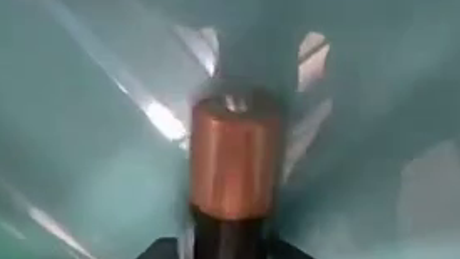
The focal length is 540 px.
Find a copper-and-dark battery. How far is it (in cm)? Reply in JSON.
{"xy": [236, 117], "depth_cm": 8.7}
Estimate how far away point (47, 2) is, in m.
0.09
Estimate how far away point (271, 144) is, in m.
0.09
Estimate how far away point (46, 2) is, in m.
0.09
